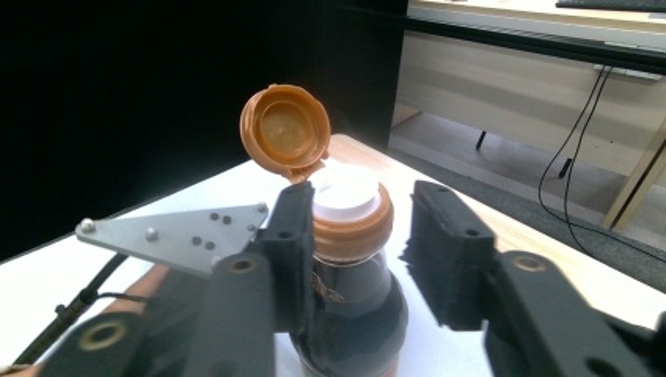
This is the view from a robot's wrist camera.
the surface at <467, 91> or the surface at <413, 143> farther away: the surface at <413, 143>
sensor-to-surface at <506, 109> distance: 1.42m
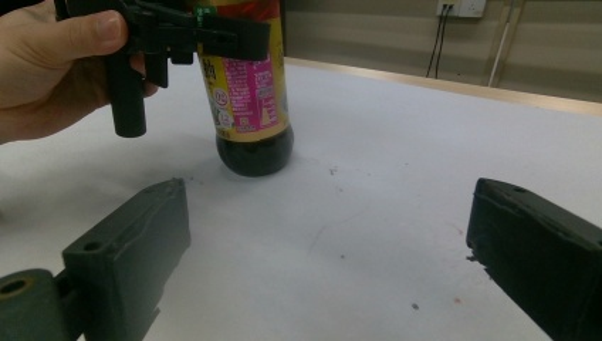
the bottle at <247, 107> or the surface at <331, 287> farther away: the bottle at <247, 107>
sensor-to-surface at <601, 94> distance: 1.16m
